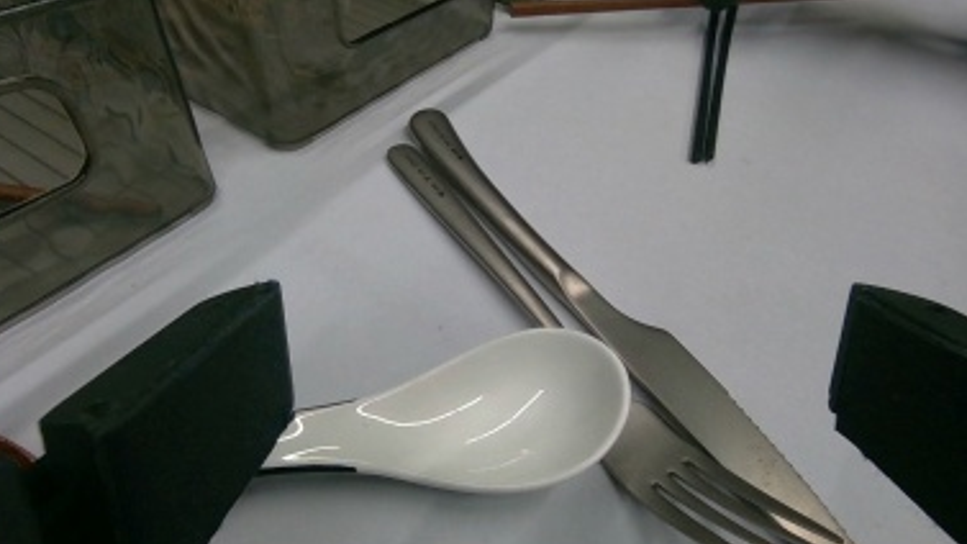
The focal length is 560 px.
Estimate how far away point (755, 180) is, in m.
0.245
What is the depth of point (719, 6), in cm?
31.9
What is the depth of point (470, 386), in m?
0.148
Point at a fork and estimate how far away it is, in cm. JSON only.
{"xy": [660, 463], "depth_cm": 14.7}
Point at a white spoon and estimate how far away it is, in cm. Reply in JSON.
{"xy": [504, 422], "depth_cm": 14.3}
